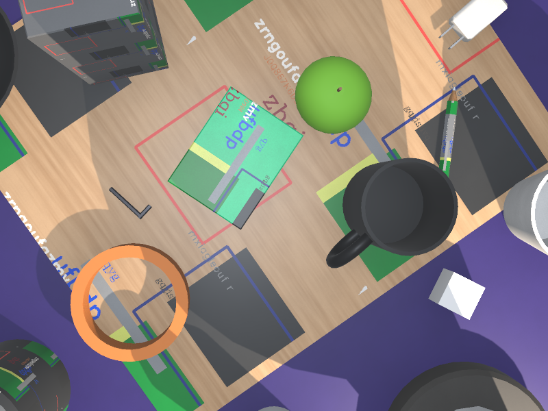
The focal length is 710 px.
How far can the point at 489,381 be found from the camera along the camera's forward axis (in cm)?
59.2

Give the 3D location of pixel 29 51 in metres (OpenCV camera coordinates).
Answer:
(-0.205, -0.130, 0.598)

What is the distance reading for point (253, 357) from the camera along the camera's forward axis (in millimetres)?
615

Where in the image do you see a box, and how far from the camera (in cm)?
(235,157), 48.2 cm

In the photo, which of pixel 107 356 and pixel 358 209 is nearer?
pixel 358 209

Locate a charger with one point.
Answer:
(475, 18)

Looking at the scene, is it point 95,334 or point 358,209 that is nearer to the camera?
point 358,209

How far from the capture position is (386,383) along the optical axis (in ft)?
2.044

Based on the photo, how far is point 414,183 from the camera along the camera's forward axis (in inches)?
24.22

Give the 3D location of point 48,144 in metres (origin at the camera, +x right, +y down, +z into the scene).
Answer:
(-0.190, -0.051, 0.601)

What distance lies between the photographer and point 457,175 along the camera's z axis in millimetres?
621

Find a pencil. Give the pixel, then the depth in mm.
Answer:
(449,133), 611 mm

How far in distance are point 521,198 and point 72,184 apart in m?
0.370

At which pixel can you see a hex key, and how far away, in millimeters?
(129,205), 602 millimeters

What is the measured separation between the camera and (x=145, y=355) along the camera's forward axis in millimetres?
585

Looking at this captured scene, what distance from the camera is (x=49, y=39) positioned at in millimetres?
428

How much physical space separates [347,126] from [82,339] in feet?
0.941

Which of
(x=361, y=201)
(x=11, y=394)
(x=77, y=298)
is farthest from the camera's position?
(x=77, y=298)

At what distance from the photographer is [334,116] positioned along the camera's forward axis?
1.842 ft

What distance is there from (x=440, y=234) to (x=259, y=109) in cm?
17.1

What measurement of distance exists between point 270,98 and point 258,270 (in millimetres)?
148
